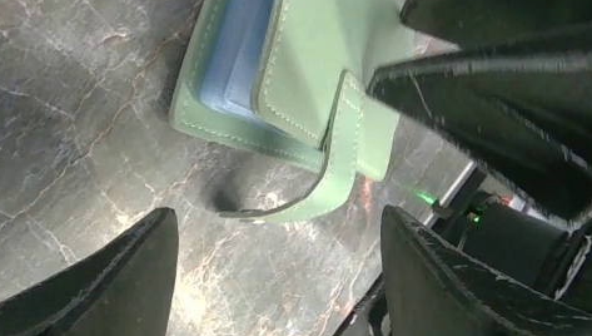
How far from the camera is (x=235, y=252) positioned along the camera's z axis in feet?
0.707

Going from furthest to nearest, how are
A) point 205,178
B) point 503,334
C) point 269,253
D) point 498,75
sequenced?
point 269,253, point 205,178, point 498,75, point 503,334

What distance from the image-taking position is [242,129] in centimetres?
19.0

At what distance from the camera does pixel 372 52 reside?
195 millimetres

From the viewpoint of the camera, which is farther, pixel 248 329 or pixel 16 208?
pixel 248 329

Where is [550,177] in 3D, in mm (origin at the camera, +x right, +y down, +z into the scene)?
(83, 3, 178)

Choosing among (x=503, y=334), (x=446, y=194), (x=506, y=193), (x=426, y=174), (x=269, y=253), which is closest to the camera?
(x=503, y=334)

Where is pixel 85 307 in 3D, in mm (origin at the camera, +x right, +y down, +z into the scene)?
(-32, 21, 82)

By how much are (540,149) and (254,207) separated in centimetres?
10.5

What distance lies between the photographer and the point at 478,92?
0.168 m

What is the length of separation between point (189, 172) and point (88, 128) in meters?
0.042

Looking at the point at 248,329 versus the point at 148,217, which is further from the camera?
the point at 248,329

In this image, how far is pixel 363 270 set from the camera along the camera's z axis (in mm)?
304

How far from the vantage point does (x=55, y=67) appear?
0.135 m

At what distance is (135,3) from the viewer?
145mm

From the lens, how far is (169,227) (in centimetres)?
13.7

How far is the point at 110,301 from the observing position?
0.297 feet

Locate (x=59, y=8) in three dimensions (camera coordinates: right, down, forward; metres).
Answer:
(-0.058, -0.039, 0.130)

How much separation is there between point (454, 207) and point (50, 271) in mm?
273

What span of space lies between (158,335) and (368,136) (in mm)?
121

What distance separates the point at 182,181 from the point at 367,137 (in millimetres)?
76

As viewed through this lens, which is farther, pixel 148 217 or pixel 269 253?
pixel 269 253

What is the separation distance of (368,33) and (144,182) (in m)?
0.093
